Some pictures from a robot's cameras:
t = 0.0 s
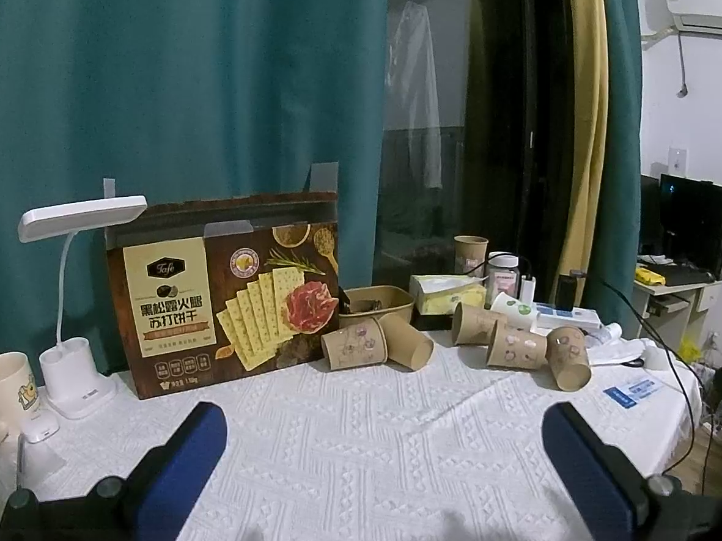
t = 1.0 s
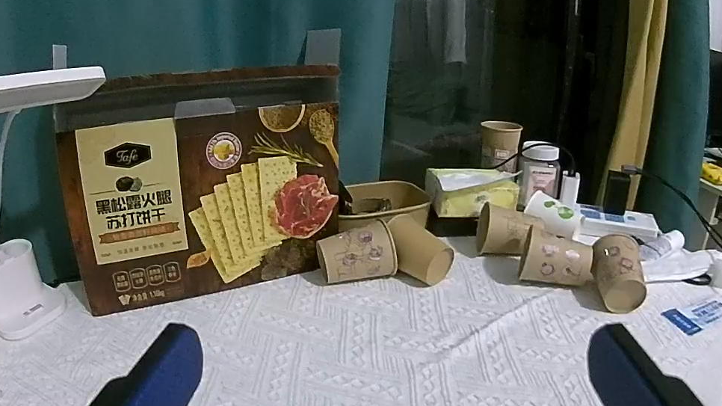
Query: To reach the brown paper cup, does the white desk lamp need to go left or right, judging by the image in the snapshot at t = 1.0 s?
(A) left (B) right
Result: (B)
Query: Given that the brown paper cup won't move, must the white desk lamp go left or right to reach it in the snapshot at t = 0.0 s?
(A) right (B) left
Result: (A)
